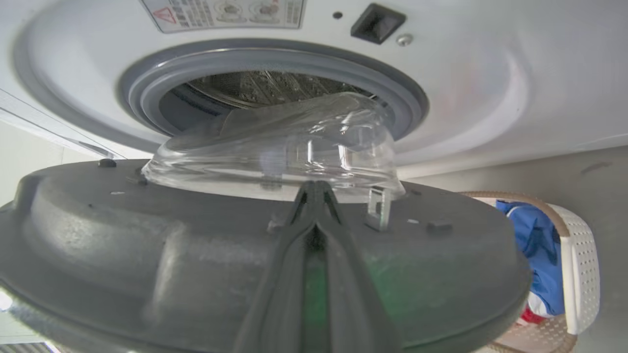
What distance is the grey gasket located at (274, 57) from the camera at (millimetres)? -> About 168 mm.
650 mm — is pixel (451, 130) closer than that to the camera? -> Yes.
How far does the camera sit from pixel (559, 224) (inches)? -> About 12.0 in.
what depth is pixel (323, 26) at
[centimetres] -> About 14.0 cm.
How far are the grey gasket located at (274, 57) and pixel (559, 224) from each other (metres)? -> About 0.407 m.
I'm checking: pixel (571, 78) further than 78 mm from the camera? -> Yes.
